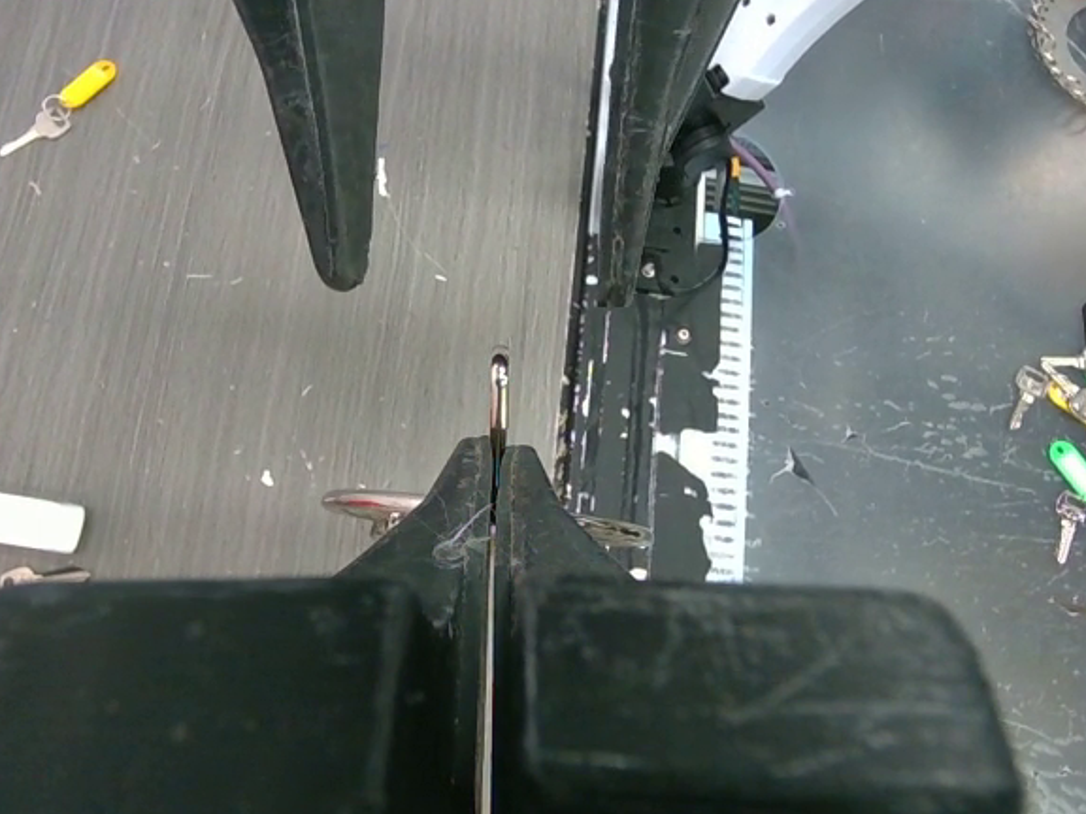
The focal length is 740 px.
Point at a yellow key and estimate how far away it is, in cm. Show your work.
Position in the image: (82, 89)
Edges: (64, 104), (113, 62)
Size in the image = √((113 - 64)² + (104 - 62)²) = 65 px
Actual size ≈ 4.8 cm
Depth = focal length × actual size / size in the image = 740 × 4.8 / 65 = 54.6 cm
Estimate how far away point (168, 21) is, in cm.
56.8
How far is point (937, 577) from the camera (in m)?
0.516
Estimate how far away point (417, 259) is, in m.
0.540
